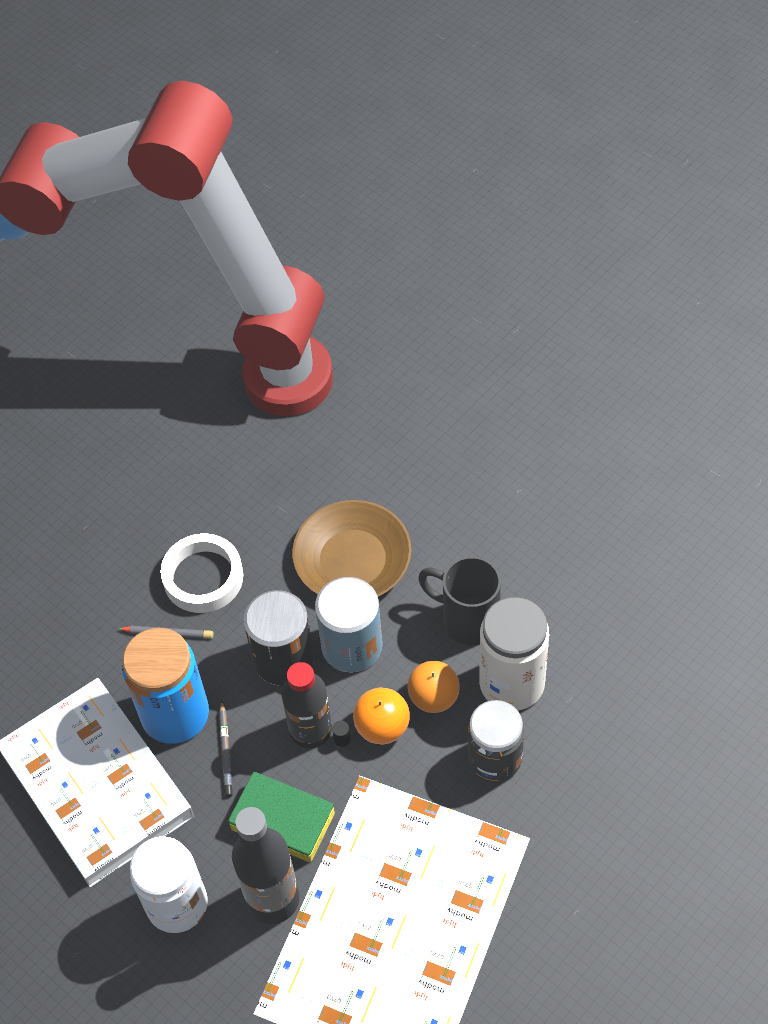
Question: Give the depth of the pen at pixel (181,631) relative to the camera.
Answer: 2.08 meters

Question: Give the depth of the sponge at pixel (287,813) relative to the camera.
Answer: 1.93 meters

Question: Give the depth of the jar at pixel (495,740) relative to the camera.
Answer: 1.89 meters

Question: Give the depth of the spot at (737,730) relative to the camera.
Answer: 1.99 meters

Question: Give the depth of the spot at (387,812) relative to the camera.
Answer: 1.95 meters

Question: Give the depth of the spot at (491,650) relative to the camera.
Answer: 1.91 meters

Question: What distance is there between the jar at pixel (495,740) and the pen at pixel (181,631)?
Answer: 0.43 meters

